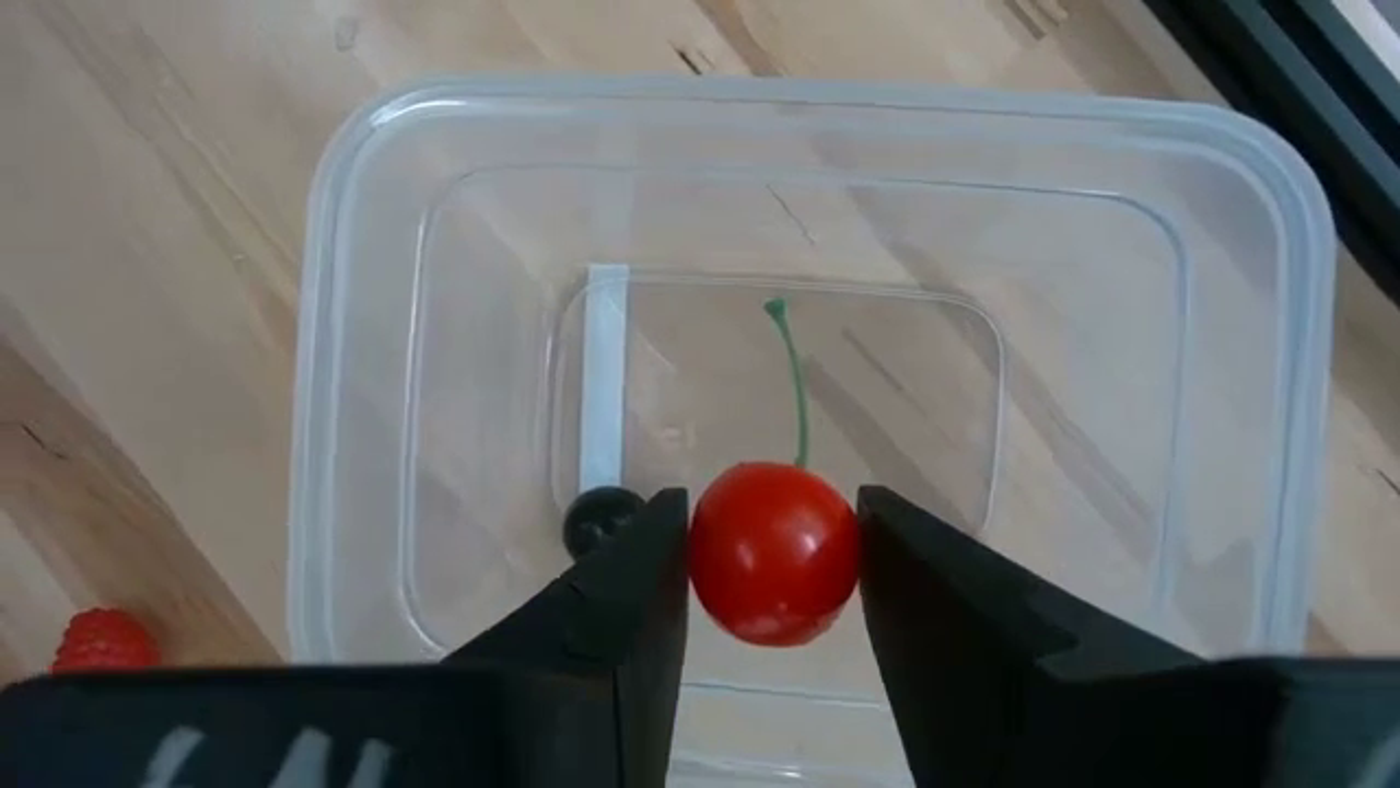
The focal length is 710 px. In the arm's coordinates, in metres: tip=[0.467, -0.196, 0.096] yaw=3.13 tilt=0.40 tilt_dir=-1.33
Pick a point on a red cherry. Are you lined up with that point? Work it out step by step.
Red cherry: at (771, 543)
Where the gripper would land: (782, 517)
Offset right in the picture ≈ -0.001 m
Offset up in the picture ≈ -0.001 m
Picture right, in the arm's axes = (cos(yaw), sin(yaw)) = (cos(3.13), sin(3.13)) = (-1.000, 0.012)
Picture up, in the arm's axes = (-sin(yaw), cos(yaw)) = (-0.012, -1.000)
Move = offset right * picture right + offset up * picture up = -0.001 * (-1.000, 0.012) + (-0.001) * (-0.012, -1.000) = (0.001, 0.001) m
Goal = tip + move = (0.467, -0.196) + (0.001, 0.001) = (0.468, -0.195) m
Distance to move = sqrt(0.001^2 + 0.001^2) = 0.001 m
Lined up (within 0.02 m)? 0.001 < 0.02, so yes
